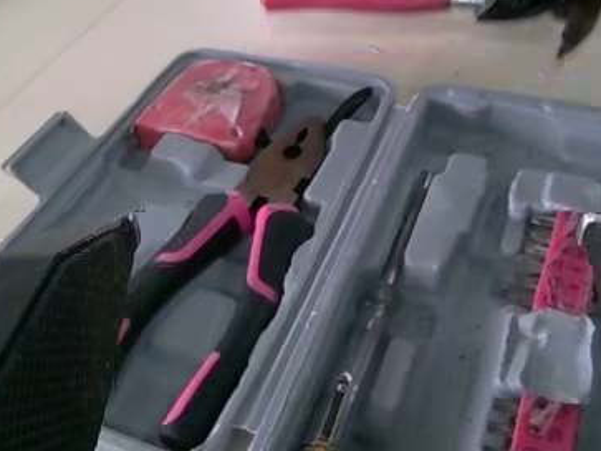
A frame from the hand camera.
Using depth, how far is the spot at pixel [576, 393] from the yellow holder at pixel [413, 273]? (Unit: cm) No yellow holder visible.
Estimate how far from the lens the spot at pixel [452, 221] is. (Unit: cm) 24.4
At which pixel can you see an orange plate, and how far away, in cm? Not found.
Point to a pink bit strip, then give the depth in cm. [537, 402], 19.3 centimetres
